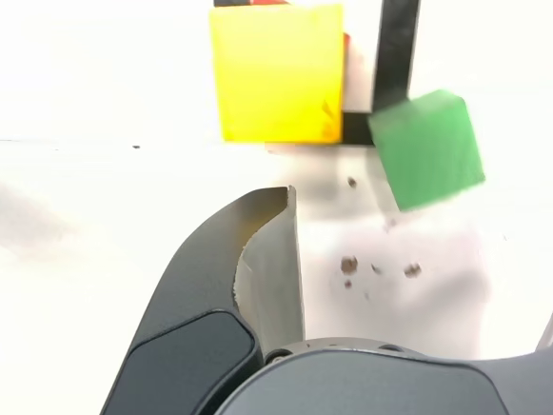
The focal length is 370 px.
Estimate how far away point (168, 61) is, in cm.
19.2
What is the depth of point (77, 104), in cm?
20.7
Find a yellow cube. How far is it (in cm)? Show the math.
Location: (277, 72)
Edge pixels: (213, 71), (345, 71)
Span in pixels = 345 - 213 = 132 px
Actual span ~ 4.1 cm
Depth = focal length * actual span / span in pixels = 370 * 4.1 / 132 = 11.5 cm
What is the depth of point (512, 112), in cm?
18.6
